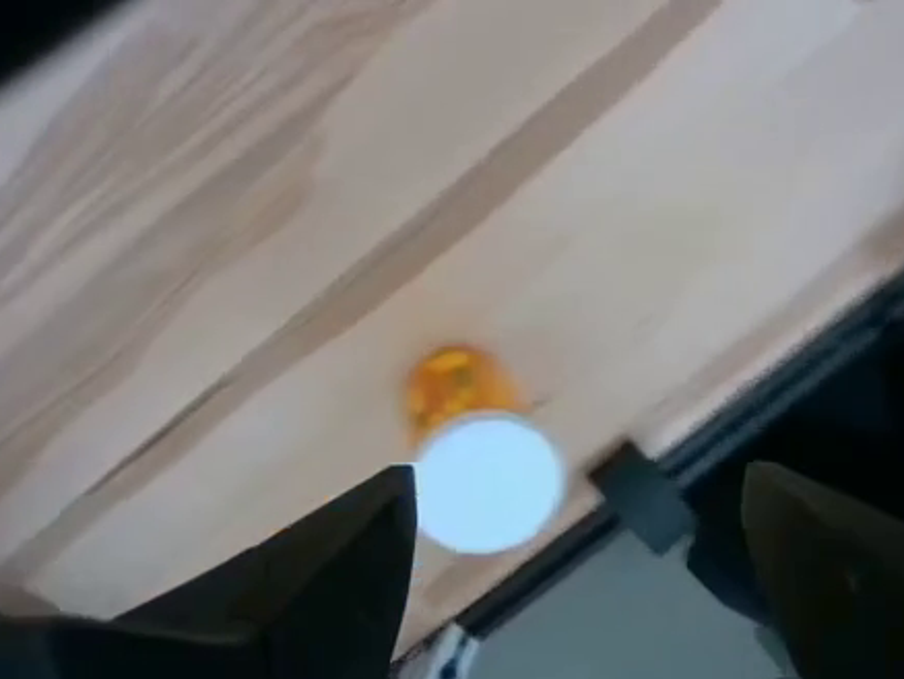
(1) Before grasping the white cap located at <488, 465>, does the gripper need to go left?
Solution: yes
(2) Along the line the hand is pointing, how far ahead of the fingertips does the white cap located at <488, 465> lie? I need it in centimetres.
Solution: approx. 7.7cm
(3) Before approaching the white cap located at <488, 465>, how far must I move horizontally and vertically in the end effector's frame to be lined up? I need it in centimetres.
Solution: 2.2cm to the left, 3.5cm down
